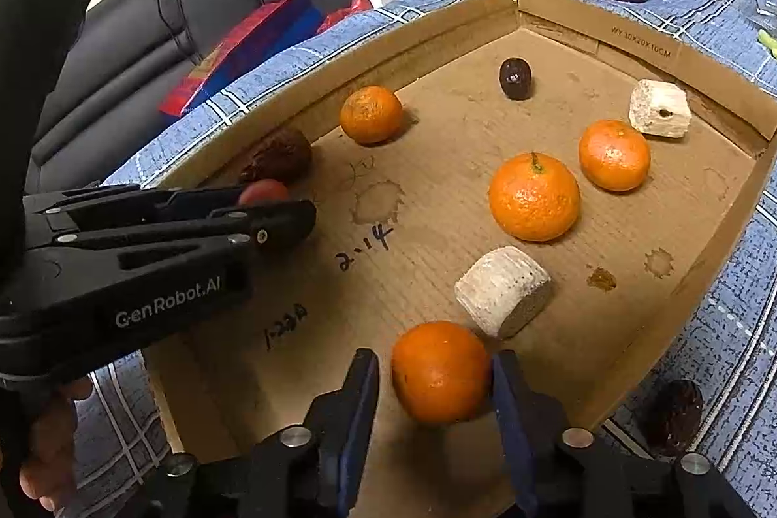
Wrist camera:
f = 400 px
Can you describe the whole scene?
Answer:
A shallow cardboard box sits on a blue patterned cloth and holds several orange citrus fruits, pale chunks and dark wrinkled fruits. A black gripper reaches in from the left, and another pair of dark gripper fingers is around a fruit at the bottom. A dark seat and a red and blue object are in the background.
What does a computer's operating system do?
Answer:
It manages the computer's hardware and lets other programs run.
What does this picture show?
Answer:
It shows black robotic grippers handling small fruits and other items in an open cardboard box.
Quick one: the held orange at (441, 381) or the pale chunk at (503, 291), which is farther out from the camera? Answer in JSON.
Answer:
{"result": "pale chunk"}
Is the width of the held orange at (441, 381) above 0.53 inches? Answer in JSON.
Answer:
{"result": true}
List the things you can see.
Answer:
Cardboard box, orange fruits, pale chunks, dark wrinkled fruits, grippers, blue cloth, part of a hand
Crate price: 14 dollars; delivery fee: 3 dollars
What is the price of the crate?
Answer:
The crate costs 14 dollars.
